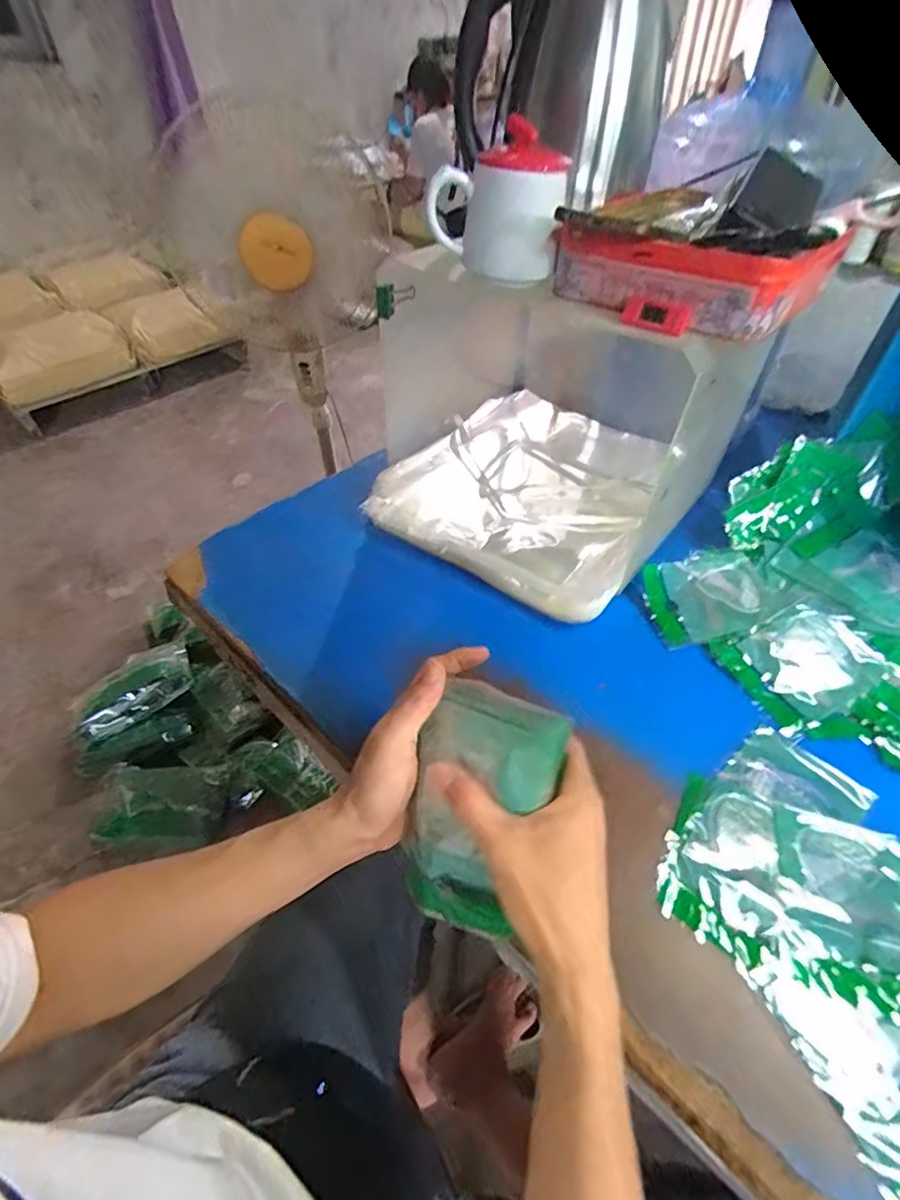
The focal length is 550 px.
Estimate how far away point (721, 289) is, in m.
0.432
